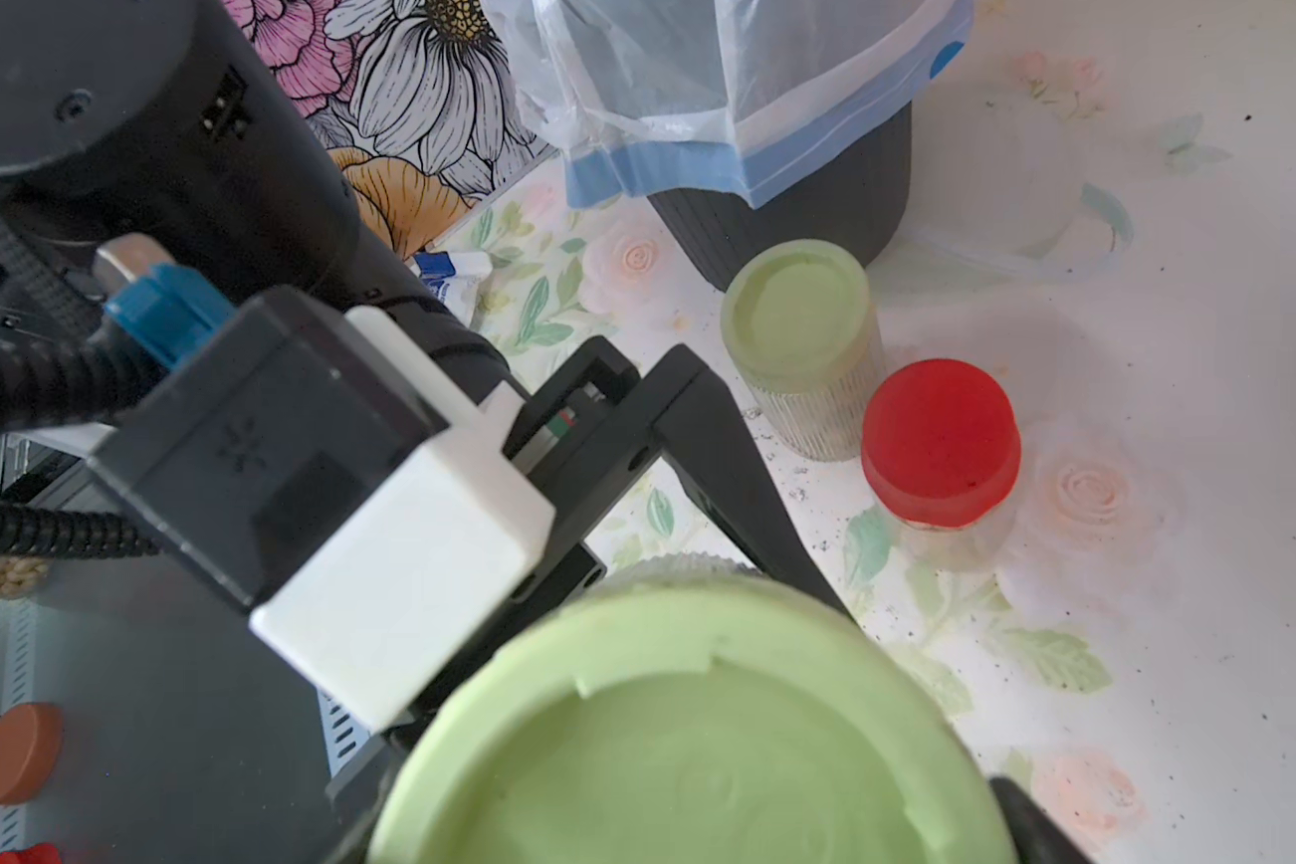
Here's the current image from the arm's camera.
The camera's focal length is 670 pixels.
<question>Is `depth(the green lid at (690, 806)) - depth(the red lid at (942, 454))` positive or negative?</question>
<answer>Negative.</answer>
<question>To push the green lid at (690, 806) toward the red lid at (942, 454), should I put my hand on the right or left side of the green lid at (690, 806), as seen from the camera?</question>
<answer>Left.</answer>
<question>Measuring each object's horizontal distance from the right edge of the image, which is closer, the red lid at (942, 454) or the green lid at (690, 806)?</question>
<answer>The red lid.</answer>
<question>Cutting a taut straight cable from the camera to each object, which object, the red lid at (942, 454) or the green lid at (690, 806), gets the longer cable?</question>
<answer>The red lid.</answer>
